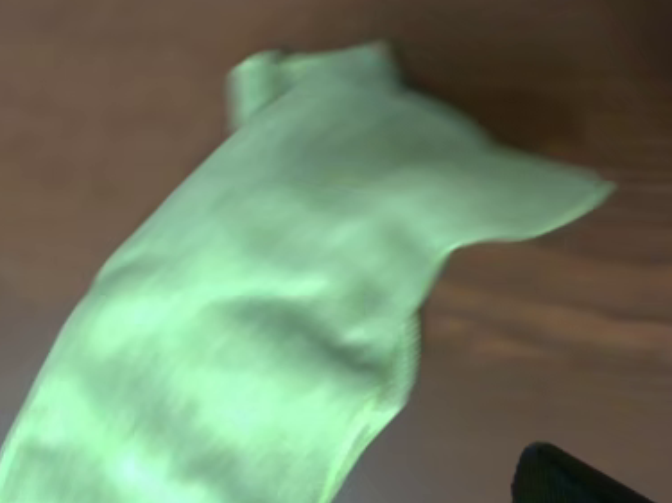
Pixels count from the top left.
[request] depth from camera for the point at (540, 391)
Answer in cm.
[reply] 27.4 centimetres
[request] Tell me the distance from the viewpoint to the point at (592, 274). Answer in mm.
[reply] 280 millimetres
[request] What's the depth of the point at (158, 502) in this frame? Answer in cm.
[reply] 24.9 centimetres
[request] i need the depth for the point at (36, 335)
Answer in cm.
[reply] 27.3 centimetres
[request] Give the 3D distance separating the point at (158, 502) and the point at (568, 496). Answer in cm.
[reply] 21.4 centimetres
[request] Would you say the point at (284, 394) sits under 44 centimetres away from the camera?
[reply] yes
